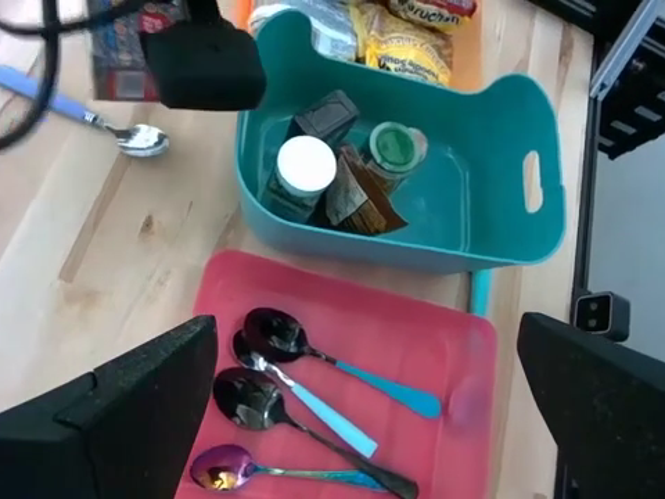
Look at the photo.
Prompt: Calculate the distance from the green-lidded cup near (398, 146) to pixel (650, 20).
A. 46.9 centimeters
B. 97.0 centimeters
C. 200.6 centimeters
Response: A. 46.9 centimeters

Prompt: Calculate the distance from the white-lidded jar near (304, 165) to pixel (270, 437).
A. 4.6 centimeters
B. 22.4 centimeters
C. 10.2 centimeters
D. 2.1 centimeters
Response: B. 22.4 centimeters

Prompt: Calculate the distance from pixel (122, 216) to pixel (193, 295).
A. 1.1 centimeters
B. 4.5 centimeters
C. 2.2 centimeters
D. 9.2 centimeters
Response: D. 9.2 centimeters

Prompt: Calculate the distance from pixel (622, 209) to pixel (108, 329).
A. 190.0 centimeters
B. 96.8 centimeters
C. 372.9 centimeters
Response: A. 190.0 centimeters

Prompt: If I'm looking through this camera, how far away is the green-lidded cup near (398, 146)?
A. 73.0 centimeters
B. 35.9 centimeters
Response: B. 35.9 centimeters

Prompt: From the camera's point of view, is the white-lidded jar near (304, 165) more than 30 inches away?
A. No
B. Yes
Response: A. No

